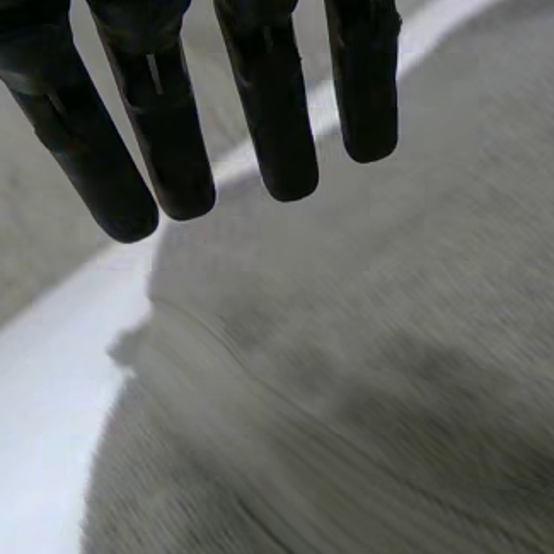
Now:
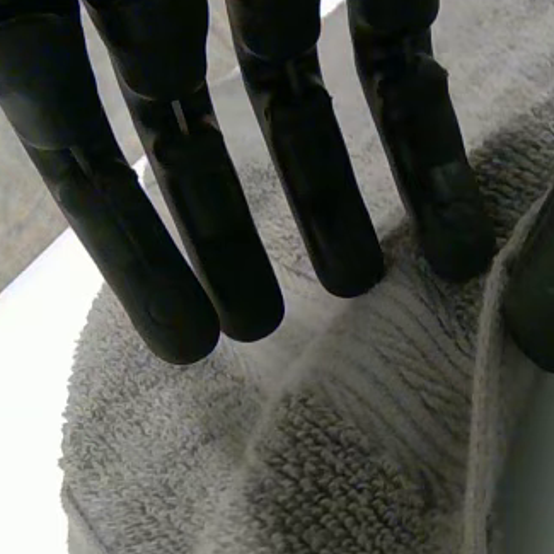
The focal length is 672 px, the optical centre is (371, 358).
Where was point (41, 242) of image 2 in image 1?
[25, 298]
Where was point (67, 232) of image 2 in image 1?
[53, 292]
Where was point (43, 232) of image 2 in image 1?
[28, 289]
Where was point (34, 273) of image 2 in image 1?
[18, 330]
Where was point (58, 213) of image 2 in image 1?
[47, 274]
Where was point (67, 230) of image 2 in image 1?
[53, 290]
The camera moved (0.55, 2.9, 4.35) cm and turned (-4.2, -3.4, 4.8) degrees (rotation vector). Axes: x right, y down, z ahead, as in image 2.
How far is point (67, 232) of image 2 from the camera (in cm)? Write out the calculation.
In image 1: (53, 292)
Lens distortion: small
With the camera's turn undone = (53, 292) rotated by (4.2, 3.4, -4.8) degrees = (92, 269)
Parallax in y = 269 − 232 = 37 px
Pixels from centre = 269 − 358 = -89 px
Depth = (focal length × move down − pixels from centre × move ahead) ÷ parallax = (672 × 2.9 − (-89) × 4.35) ÷ 37 = (1948.8 − (-387.15)) ÷ 37 = 2335.95 ÷ 37 = 63.1 cm
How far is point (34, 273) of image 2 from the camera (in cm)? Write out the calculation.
In image 1: (18, 330)
Lens distortion: small
With the camera's turn undone = (18, 330) rotated by (4.2, 3.4, -4.8) degrees = (63, 309)
Parallax in y = 309 − 273 = 36 px
Pixels from centre = 309 − 358 = -49 px
Depth = (focal length × move down − pixels from centre × move ahead) ÷ parallax = (672 × 2.9 − (-49) × 4.35) ÷ 36 = (1948.8 − (-213.15)) ÷ 36 = 2161.95 ÷ 36 = 60.1 cm
